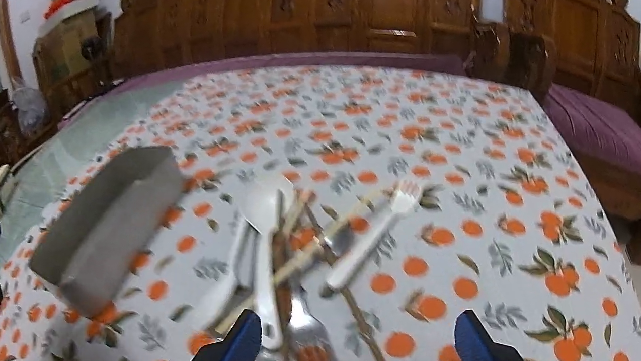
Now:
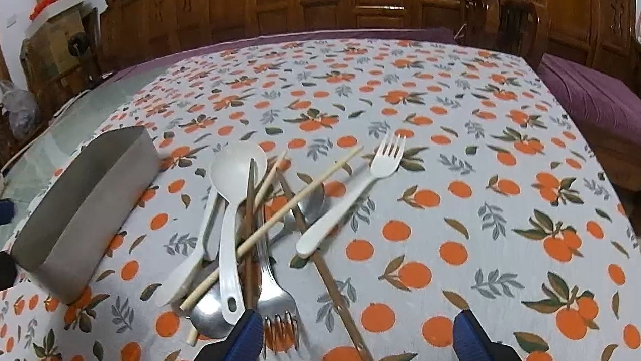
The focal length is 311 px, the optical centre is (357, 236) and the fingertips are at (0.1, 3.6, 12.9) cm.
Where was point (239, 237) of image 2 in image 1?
[272, 267]
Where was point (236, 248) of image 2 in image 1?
[271, 278]
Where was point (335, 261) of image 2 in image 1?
[361, 293]
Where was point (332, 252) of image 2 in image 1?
[358, 285]
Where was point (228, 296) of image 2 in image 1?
[265, 322]
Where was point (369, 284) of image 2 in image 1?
[391, 314]
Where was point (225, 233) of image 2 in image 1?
[259, 264]
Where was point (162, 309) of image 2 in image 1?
[194, 331]
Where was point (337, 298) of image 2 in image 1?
[363, 327]
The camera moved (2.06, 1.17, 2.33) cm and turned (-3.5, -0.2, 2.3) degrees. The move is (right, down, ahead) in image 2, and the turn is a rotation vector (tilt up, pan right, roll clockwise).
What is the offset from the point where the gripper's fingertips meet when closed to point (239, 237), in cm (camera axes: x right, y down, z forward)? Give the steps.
In image 1: (272, 267)
Lens distortion: too large to triangulate
Estimated depth ≈ 21.4 cm
Right of the camera ≈ -8.6 cm
Down from the camera ≈ 0.1 cm
Offset = (right, down, depth) - fingertips = (-8.6, 0.1, 21.4) - (0.1, 3.6, 12.9) = (-8.7, -3.5, 8.5) cm
Between the fingers? no
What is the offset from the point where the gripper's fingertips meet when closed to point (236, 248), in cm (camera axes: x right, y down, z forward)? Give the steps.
In image 1: (271, 278)
Lens distortion: too large to triangulate
Estimated depth ≈ 19.9 cm
Right of the camera ≈ -8.2 cm
Down from the camera ≈ 0.8 cm
Offset = (right, down, depth) - fingertips = (-8.2, 0.8, 19.9) - (0.1, 3.6, 12.9) = (-8.3, -2.8, 7.0) cm
Between the fingers? no
